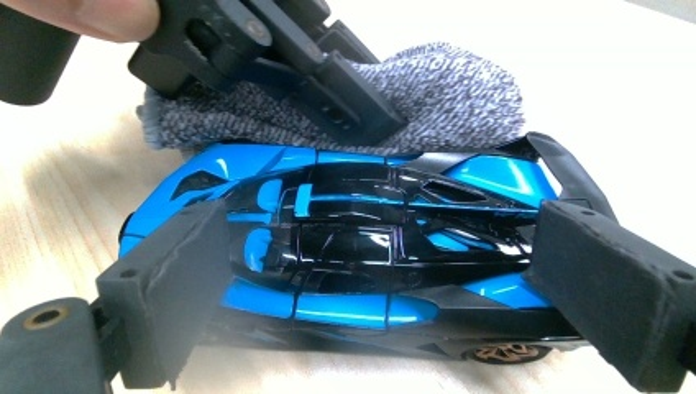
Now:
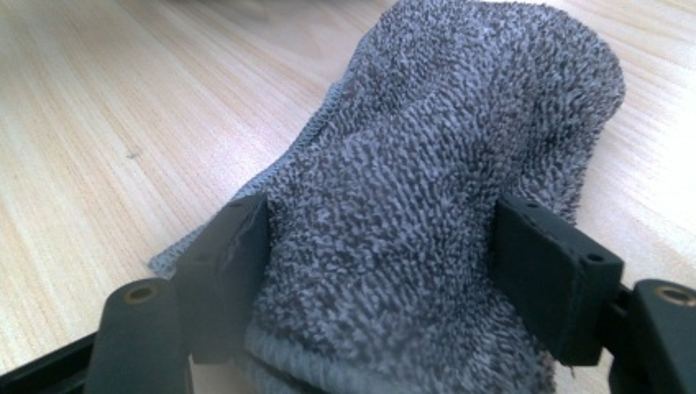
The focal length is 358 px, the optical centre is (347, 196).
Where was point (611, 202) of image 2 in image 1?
out of view
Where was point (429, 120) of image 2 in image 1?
out of view
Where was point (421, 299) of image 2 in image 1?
out of view
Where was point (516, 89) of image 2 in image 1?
out of view
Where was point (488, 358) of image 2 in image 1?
out of view
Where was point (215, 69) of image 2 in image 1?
out of view
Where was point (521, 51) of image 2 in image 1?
out of view
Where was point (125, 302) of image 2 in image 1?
on the gripper
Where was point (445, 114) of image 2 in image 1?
out of view
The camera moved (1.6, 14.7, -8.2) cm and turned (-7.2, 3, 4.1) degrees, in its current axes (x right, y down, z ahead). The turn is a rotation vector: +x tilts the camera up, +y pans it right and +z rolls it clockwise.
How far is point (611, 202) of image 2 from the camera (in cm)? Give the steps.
In image 1: out of view, so can't triangulate
Depth ~ 12.3 cm
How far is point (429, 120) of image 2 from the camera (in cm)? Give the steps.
In image 1: out of view, so can't triangulate
Depth ~ 8.8 cm
